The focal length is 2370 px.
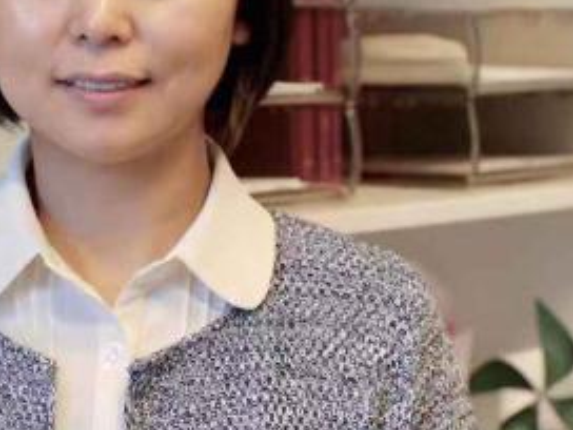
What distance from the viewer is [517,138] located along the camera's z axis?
1836 millimetres

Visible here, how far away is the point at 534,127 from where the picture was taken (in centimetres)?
183

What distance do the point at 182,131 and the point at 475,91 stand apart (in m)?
0.55

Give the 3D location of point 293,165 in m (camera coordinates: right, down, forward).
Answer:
(0.00, -0.03, 1.61)

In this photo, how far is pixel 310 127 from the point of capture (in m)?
1.62

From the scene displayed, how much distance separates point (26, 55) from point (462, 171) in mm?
612

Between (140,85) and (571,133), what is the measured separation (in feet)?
2.39

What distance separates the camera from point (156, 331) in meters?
1.19

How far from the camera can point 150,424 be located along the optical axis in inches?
46.0

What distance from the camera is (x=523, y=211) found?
1.67 m

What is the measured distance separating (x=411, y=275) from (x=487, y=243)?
64 centimetres

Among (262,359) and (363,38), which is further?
(363,38)

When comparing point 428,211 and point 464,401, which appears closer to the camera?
point 464,401

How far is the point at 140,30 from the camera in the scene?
1134 millimetres

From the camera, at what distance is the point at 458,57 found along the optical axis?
1.73 metres

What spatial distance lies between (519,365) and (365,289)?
0.59 meters

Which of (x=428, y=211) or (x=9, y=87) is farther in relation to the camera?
(x=428, y=211)

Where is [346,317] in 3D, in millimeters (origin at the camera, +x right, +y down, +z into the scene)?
(31, 52, 1219)

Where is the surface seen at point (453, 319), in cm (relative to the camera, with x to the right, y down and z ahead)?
(13, 8, 191)

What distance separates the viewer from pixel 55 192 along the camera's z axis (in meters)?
1.21

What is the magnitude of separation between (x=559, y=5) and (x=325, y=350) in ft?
2.27
